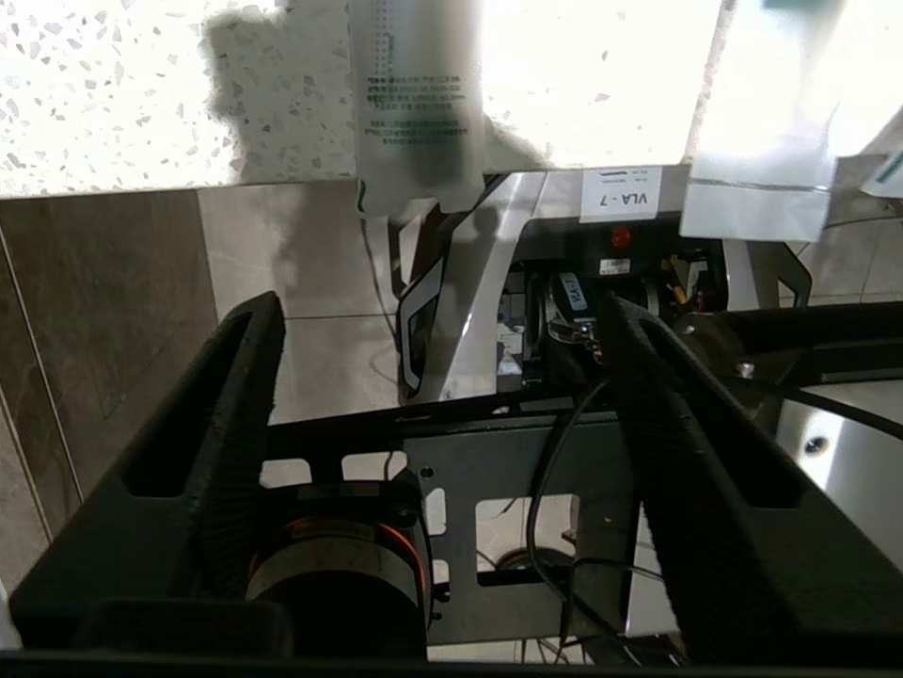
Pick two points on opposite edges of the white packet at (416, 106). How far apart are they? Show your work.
Real span ≈ 3.3 cm
Edge pixels: (356, 108), (481, 105)
Apparent span = √((481 - 356)² + (108 - 105)²) = 125 px
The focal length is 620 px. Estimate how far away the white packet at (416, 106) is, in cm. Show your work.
Distance from the camera = focal length · real span / apparent span = 620 · 3.3 / 125 = 16.4 cm
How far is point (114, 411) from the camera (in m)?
0.695
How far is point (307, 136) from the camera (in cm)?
17.5
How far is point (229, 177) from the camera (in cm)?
18.1
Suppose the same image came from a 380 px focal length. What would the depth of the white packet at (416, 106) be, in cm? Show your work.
Distance from the camera = focal length · real span / apparent span = 380 · 3.3 / 125 = 10.0 cm
